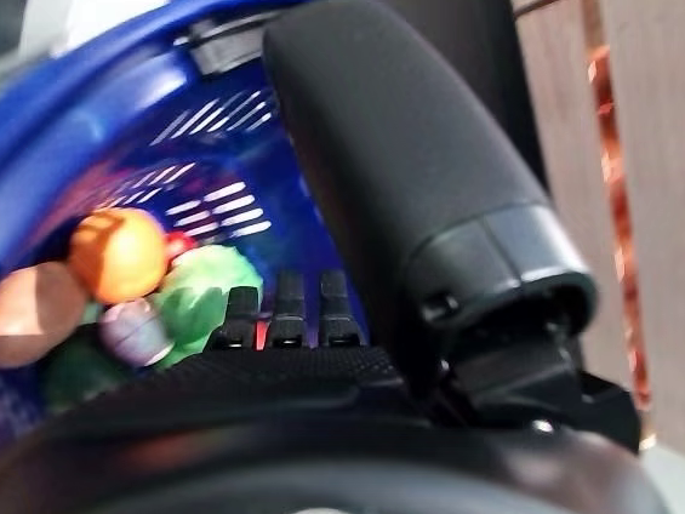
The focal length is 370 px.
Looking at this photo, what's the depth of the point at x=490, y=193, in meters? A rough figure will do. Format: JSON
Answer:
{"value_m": 0.06}
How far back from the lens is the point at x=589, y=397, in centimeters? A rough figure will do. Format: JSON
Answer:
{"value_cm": 6}
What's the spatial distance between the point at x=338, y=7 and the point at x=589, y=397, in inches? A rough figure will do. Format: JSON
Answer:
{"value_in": 3}
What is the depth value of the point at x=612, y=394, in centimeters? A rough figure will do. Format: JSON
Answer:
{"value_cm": 6}
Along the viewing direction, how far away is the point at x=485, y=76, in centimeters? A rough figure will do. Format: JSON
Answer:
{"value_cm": 32}
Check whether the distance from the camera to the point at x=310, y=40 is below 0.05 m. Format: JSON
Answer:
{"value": false}
